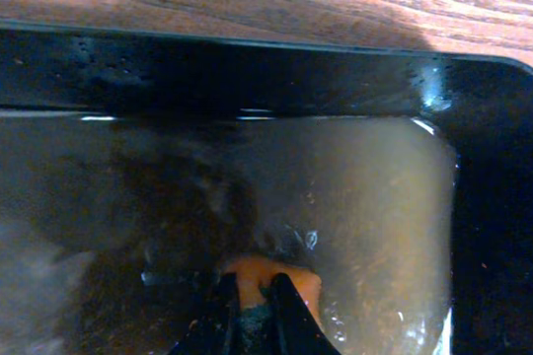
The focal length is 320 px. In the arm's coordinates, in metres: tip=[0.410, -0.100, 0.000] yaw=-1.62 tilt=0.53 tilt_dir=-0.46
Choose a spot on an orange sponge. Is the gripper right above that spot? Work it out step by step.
Orange sponge: pixel (266, 276)
Going straight down, the gripper lands at: (251, 291)
Error right in the image ≈ 0.005 m
Error up in the image ≈ 0.005 m
Image right, in the arm's axes = (cos(yaw), sin(yaw)) = (cos(-1.62), sin(-1.62)) = (-0.049, -0.999)
Image up, in the arm's axes = (-sin(yaw), cos(yaw)) = (0.999, -0.049)
Move = error right × image right + error up × image up = 0.005 × (-0.049, -0.999) + 0.005 × (0.999, -0.049) = (0.005, -0.005) m
New position = tip + move = (0.410, -0.100) + (0.005, -0.005) = (0.415, -0.105) m
Distance to move = √(0.005² + (-0.005)²) = 0.007 m
Lined up (within 0.02 m)? 0.007 < 0.02, so yes
